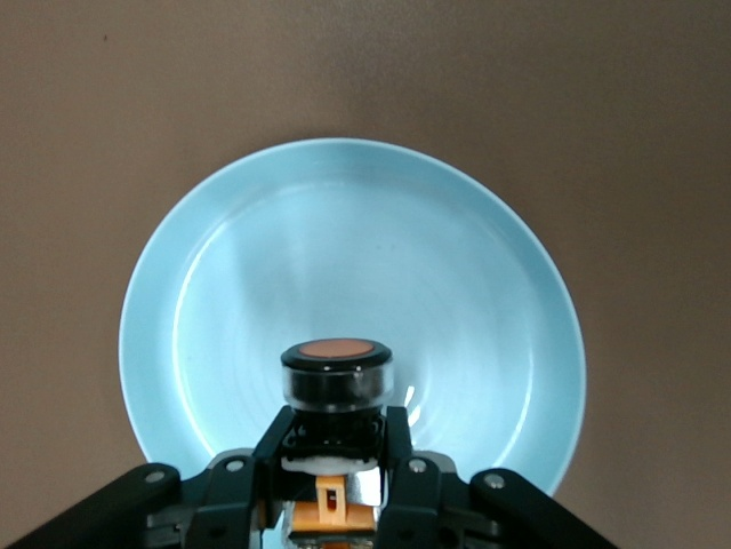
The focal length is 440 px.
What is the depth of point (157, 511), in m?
0.10
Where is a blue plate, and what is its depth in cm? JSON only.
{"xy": [313, 239], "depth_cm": 17.9}
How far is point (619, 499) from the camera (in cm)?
18.4
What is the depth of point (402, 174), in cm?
16.5
